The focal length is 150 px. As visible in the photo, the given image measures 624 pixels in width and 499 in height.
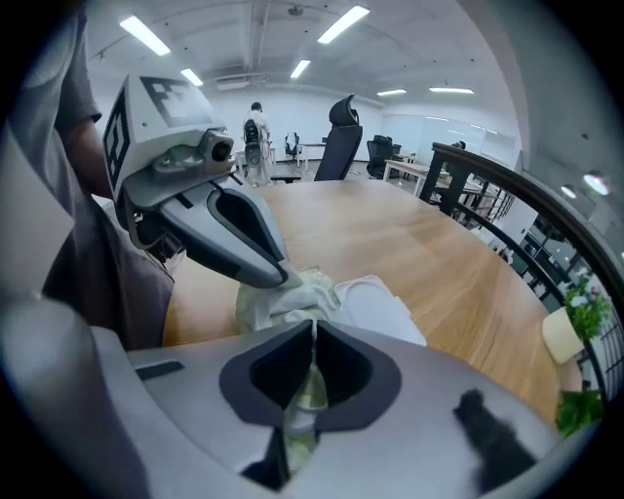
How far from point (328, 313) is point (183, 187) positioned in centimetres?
14.8

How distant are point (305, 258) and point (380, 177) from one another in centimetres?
286.5

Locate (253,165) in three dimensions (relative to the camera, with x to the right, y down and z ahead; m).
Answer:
(-1.204, -1.647, 2.575)

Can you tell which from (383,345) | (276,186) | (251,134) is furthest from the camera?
(251,134)

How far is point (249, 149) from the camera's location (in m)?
2.328

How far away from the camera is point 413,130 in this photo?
3.411 meters

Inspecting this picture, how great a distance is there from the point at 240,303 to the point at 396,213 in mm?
448

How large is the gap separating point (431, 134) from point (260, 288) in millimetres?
5751

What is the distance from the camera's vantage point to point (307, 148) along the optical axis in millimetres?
4266

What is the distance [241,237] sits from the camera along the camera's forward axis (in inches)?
4.10

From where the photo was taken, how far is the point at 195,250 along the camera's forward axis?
85mm

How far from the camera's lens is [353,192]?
0.518 meters

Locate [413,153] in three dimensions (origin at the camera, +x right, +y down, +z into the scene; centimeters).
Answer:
(319.4, -305.9, 373.7)

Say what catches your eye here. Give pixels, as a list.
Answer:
- wet wipe (305,399)

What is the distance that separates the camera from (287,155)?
173.70 inches

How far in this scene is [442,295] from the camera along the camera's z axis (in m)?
0.193

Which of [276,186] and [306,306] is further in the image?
[276,186]

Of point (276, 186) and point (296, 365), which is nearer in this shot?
point (296, 365)
